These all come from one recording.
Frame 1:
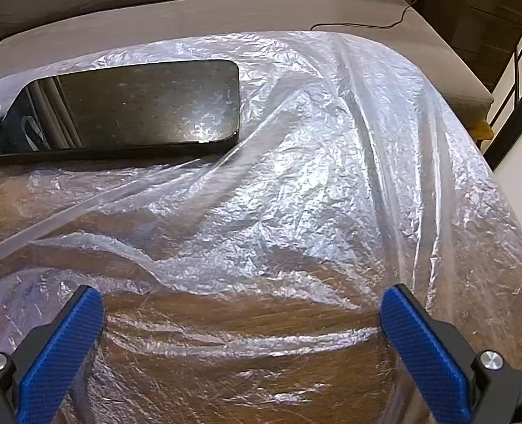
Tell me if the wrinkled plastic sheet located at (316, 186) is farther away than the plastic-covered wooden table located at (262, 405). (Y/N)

Y

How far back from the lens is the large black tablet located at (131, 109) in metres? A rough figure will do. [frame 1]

0.16 m

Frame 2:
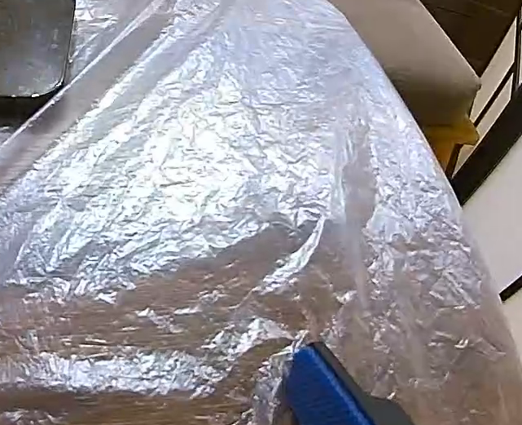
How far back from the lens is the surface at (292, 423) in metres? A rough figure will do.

0.11 m

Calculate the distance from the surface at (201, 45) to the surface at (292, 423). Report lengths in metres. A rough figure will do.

0.14 m

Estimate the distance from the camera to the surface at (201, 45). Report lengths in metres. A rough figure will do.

0.19 m

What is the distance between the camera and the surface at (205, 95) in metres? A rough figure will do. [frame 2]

0.17 m

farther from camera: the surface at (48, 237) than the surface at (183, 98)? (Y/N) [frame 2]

N

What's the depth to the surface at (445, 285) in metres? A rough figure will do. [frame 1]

0.12 m

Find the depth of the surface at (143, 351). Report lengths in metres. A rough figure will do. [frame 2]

0.11 m

